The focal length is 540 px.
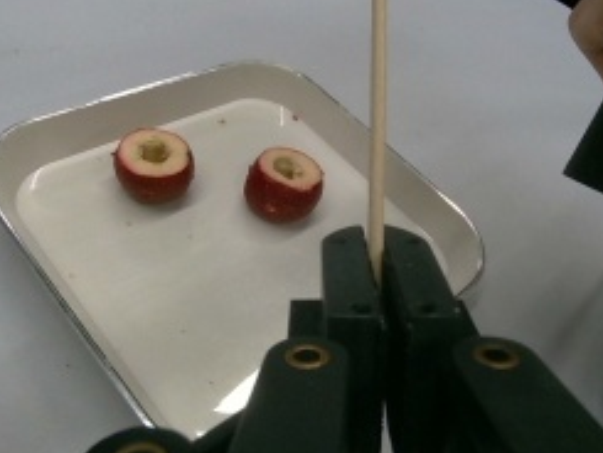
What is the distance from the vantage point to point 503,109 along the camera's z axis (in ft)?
1.065

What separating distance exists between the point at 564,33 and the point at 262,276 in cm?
36.1

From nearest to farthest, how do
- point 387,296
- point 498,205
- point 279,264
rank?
1. point 387,296
2. point 279,264
3. point 498,205

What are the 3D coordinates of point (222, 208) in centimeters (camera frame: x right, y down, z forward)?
(-3.1, -0.7, 21.6)

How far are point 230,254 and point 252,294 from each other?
0.062ft

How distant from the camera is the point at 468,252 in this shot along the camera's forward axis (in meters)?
0.219

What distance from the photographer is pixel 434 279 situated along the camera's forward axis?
85mm

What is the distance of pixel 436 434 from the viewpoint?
0.076 meters

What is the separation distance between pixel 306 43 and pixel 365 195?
126mm

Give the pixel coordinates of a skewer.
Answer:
(380, 94)

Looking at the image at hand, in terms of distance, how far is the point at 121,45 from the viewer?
275 mm

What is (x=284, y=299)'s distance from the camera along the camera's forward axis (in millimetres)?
196

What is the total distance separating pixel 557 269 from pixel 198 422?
17.7 centimetres

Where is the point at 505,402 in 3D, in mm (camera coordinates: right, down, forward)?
(23, 20, 60)

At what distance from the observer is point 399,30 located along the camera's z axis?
0.358 metres

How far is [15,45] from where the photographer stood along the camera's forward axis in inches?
10.05

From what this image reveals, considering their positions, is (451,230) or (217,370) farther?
(451,230)

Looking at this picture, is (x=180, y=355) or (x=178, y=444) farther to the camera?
(x=180, y=355)
